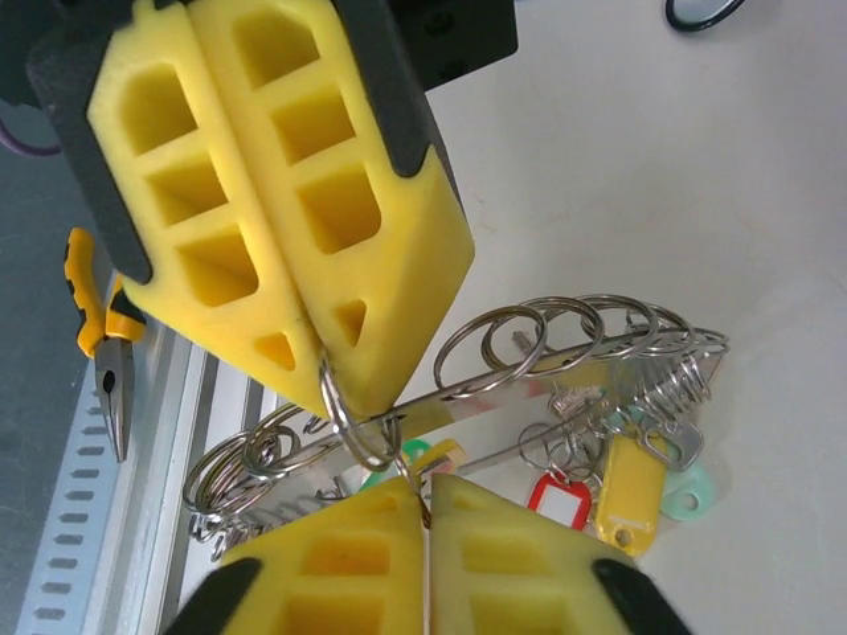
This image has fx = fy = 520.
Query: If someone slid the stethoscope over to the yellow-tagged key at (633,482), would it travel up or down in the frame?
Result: down
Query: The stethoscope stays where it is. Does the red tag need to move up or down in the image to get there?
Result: up
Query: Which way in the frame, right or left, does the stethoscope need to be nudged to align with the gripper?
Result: left
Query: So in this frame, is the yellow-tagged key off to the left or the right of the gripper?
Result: right
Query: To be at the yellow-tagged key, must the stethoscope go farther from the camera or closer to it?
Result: closer
